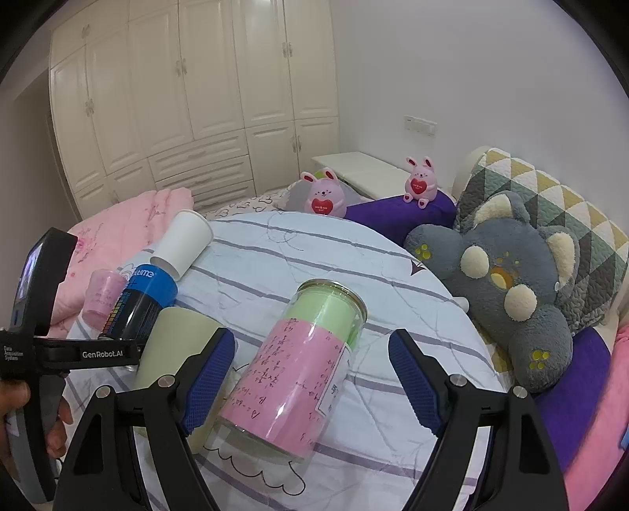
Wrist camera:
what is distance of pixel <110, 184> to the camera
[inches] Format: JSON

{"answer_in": 52.3}

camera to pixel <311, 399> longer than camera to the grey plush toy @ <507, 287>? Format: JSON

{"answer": false}

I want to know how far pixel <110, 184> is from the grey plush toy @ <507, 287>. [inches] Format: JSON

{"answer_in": 92.7}

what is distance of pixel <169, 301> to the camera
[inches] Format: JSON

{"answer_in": 9.7}

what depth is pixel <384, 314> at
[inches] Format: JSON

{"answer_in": 9.4}

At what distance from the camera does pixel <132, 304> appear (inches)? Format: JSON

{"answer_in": 7.7}

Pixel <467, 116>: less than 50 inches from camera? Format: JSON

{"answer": true}

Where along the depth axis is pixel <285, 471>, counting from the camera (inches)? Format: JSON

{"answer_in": 5.2}

